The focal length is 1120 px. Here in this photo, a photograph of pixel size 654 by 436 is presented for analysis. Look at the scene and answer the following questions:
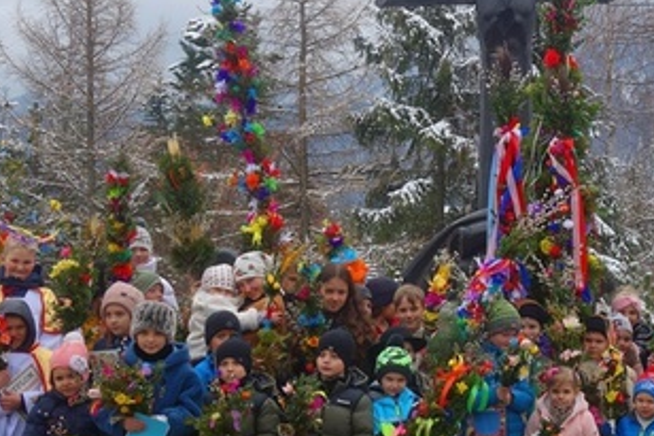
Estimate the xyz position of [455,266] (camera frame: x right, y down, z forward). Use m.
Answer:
(1.04, 0.39, 9.02)

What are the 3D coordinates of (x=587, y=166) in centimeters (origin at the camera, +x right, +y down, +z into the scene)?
(189, -37, 797)

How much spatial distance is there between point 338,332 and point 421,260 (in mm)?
3107

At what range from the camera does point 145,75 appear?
2470 cm

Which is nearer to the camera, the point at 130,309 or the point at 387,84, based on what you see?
the point at 130,309

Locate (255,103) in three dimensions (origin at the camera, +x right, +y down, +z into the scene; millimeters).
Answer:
(-522, -854, 8340)

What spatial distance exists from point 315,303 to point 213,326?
2.56 feet

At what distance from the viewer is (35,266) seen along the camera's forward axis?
774 cm

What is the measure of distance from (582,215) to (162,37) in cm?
1880

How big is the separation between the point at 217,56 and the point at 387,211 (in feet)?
40.6

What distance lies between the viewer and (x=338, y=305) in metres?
7.09

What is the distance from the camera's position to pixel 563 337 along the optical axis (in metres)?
6.79

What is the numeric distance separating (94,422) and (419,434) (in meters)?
1.86

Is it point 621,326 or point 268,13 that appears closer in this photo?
point 621,326

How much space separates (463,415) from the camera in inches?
253

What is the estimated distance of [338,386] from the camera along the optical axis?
6.51 metres

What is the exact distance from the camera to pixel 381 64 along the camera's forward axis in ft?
69.2

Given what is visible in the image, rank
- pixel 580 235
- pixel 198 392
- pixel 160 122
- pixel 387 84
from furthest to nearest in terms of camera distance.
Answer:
1. pixel 160 122
2. pixel 387 84
3. pixel 580 235
4. pixel 198 392

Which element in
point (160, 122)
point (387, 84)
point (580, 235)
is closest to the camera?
point (580, 235)

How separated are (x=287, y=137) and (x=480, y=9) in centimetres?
1207

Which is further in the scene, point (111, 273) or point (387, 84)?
point (387, 84)

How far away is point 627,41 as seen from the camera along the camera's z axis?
2109 cm

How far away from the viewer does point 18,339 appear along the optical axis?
7.20 m
